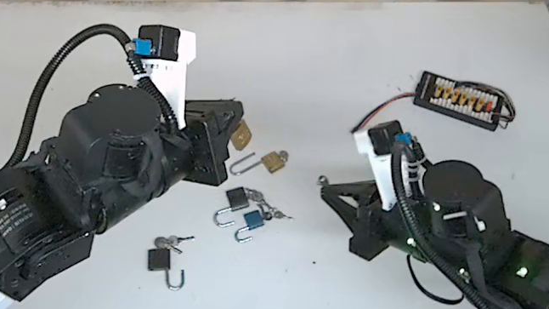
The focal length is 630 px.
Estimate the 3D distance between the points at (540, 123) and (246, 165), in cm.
49.9
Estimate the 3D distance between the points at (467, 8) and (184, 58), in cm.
84.2
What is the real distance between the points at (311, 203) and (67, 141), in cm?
56.4
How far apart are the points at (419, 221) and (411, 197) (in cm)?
6.9
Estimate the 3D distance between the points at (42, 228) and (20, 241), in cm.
1.7
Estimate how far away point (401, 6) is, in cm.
123.3
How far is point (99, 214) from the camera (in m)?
0.489
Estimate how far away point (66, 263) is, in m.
0.466
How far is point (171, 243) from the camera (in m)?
0.917
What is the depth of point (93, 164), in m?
0.448
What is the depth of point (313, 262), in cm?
89.7
